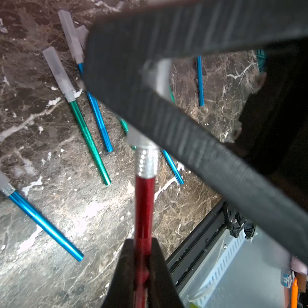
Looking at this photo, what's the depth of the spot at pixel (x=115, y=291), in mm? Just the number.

62

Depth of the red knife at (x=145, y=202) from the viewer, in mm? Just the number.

64

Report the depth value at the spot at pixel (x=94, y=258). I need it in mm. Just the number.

194

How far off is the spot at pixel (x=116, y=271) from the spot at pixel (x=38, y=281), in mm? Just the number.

143

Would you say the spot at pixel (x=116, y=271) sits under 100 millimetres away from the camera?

yes

